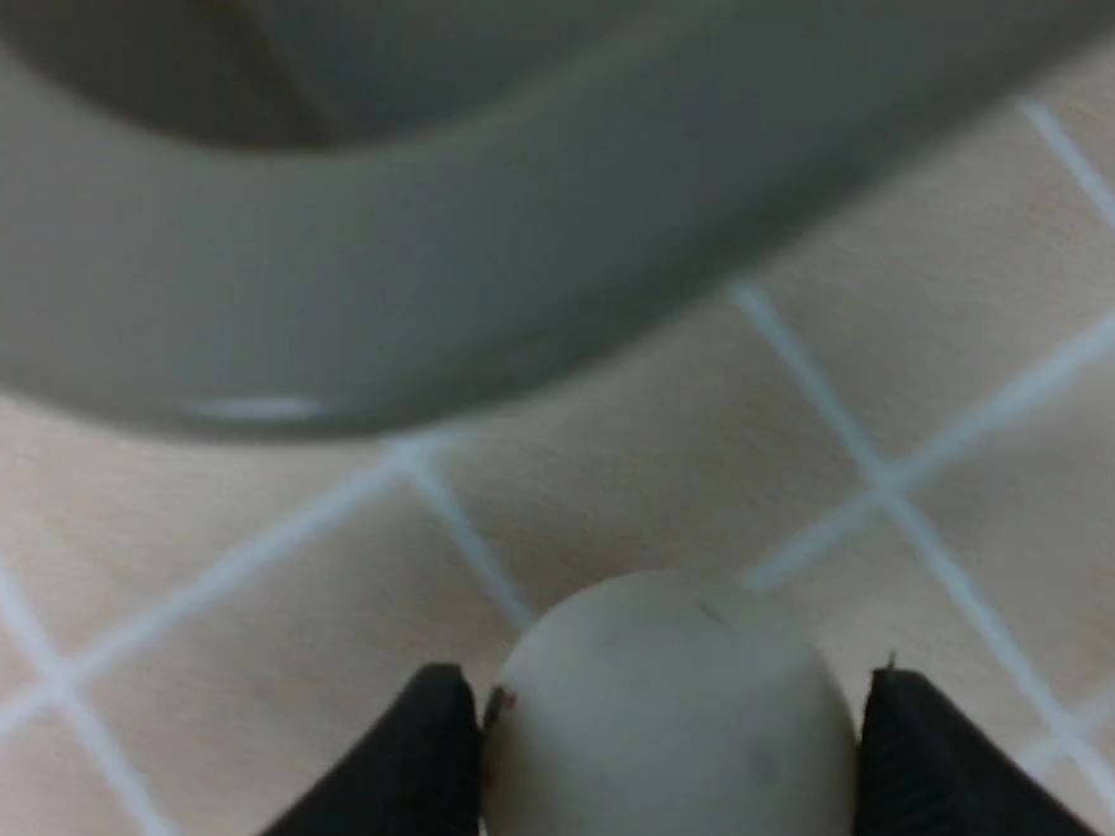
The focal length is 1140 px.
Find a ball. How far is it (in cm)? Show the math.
Pixel: (670, 750)
Endpoints: (485, 742), (855, 742)
Apparent span = 855 - 485 = 370 px
Actual span ≈ 3.4 cm
Distance = focal length · actual span / apparent span = 1140 · 3.4 / 370 = 10.5 cm
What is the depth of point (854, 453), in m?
0.146
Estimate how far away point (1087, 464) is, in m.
0.149
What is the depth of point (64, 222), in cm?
5.3
